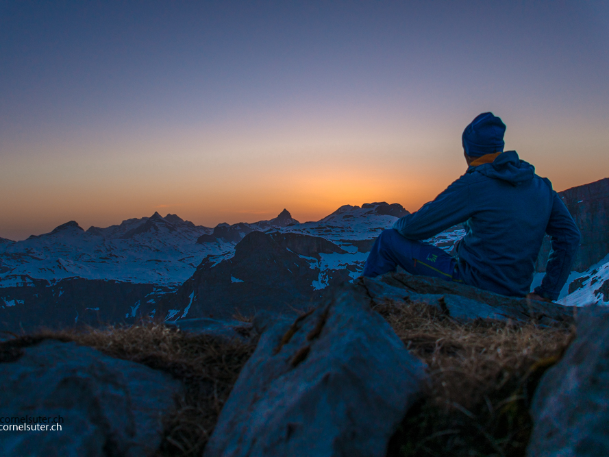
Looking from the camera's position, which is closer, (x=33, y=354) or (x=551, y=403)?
(x=551, y=403)

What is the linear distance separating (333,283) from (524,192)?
143 inches

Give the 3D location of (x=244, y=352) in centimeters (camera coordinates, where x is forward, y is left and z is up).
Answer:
(344, 60, -124)

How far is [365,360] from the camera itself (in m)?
1.97

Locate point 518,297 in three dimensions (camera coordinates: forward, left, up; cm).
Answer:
(552, -331, -107)

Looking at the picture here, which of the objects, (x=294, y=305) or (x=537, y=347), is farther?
(x=294, y=305)

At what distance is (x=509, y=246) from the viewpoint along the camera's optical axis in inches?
195

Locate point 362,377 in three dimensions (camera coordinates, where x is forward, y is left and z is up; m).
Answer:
(1.85, -0.30, -0.79)

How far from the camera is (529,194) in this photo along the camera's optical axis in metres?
4.95

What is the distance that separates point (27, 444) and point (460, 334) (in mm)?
3175

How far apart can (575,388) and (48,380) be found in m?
2.99

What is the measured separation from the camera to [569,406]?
1.50m

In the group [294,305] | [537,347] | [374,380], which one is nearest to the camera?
[374,380]

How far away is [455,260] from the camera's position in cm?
570

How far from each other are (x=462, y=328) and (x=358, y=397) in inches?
76.2

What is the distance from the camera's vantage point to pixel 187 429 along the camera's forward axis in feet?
7.80

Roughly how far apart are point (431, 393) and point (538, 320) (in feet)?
11.3

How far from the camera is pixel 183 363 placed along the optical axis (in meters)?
3.11

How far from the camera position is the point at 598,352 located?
158 centimetres

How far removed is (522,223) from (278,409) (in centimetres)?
447

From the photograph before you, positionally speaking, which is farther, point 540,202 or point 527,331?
point 540,202

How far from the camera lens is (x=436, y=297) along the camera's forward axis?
471cm

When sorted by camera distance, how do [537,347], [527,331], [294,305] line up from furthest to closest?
[294,305], [527,331], [537,347]
